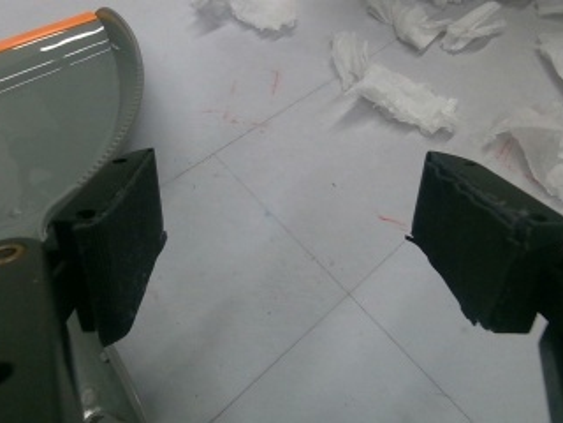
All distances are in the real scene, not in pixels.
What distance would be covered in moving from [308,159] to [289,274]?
62 mm

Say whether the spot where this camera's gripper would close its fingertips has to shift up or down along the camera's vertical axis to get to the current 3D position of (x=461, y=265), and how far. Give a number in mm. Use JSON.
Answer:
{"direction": "down", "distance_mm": 17}

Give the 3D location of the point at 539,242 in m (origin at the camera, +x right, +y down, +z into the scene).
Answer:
(0.048, 0.006, 0.073)

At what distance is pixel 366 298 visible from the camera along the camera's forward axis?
161 mm

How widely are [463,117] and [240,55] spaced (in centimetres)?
13.2

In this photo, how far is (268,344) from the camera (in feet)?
0.49

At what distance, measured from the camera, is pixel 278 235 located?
0.17 metres

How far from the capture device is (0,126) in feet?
0.61

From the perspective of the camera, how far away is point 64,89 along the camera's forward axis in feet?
0.66

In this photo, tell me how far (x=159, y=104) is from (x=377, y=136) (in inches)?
4.64

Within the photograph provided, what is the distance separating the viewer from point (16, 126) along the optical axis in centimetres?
18.8

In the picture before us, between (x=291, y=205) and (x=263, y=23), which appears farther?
(x=263, y=23)

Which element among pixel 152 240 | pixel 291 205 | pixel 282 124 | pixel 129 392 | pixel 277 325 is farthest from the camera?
pixel 282 124

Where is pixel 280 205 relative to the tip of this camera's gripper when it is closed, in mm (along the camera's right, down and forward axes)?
(-1, 2, 72)

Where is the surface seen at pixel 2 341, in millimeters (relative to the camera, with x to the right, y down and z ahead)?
(-41, 19, 54)

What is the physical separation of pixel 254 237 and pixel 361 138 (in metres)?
0.08

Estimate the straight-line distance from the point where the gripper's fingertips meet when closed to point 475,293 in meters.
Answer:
0.05

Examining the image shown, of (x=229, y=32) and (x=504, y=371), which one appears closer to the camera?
(x=504, y=371)

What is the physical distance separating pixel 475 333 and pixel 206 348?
0.356 feet

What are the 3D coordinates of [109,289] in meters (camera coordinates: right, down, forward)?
(-0.036, 0.016, 0.079)

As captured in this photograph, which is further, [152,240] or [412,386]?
[412,386]

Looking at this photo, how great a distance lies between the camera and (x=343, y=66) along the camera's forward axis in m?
0.23

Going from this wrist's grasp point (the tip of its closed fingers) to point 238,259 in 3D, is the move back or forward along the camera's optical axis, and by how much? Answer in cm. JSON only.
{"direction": "forward", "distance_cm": 5.7}

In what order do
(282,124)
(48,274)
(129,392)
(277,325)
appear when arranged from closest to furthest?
1. (48,274)
2. (129,392)
3. (277,325)
4. (282,124)

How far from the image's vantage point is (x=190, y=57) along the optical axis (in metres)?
0.22

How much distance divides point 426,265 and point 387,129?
0.08 metres

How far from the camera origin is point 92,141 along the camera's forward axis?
187 mm
